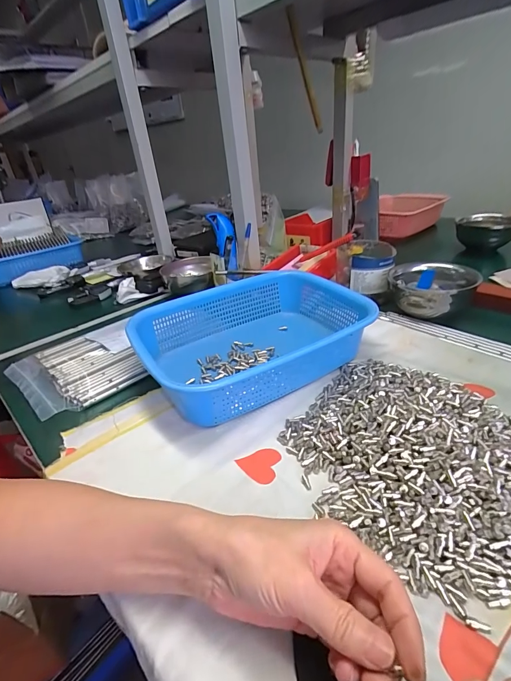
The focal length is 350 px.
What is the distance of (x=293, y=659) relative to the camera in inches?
7.84

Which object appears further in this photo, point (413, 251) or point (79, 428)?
point (413, 251)

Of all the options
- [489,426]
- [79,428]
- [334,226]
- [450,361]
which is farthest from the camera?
[334,226]

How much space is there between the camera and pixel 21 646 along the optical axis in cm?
56.2

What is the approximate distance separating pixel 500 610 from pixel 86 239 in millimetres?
1623

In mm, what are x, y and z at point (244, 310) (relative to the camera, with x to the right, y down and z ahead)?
(-17, -47, 549)

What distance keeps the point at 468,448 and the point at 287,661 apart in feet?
0.69

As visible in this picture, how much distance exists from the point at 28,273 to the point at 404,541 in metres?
1.05

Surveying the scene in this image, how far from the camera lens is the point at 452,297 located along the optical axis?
1.599 feet

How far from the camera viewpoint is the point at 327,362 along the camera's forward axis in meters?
0.45

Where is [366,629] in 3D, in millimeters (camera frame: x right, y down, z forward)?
(53, 138, 167)

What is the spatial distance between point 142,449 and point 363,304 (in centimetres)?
31.6

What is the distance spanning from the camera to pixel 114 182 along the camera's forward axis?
1555 mm

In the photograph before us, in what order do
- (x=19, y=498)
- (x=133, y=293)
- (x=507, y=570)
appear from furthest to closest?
(x=133, y=293) > (x=19, y=498) > (x=507, y=570)

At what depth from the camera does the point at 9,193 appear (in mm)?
1935

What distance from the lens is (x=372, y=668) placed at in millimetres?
159

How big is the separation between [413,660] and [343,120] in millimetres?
807

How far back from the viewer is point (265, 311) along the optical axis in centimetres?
56.5

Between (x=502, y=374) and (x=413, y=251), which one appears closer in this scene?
(x=502, y=374)

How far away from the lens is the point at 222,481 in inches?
12.43

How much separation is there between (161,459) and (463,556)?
257 mm

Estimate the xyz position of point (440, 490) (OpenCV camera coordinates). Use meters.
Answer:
(0.141, 0.115, 0.268)

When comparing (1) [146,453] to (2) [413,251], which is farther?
(2) [413,251]
